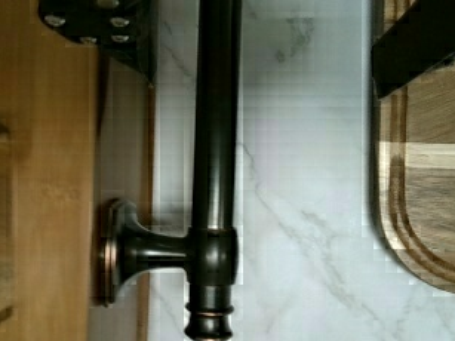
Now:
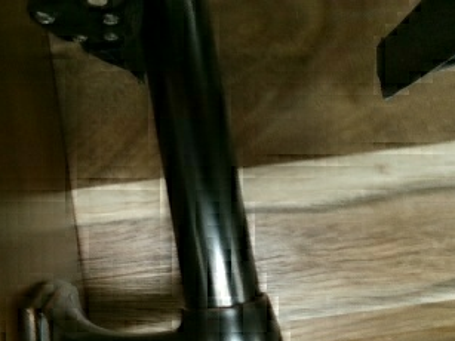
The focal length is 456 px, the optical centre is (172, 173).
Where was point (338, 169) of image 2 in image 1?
out of view
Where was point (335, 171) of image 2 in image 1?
out of view
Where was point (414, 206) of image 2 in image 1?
out of view
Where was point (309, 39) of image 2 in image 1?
out of view
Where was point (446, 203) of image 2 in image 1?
out of view
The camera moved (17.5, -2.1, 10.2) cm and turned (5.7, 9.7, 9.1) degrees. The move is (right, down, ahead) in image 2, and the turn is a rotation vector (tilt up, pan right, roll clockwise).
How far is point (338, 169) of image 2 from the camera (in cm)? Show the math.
Match in image 1: out of view, so can't triangulate
Depth by eye: about 19.3 cm
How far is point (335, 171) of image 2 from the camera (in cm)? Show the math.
Match in image 1: out of view, so can't triangulate
Depth by eye: about 19.3 cm
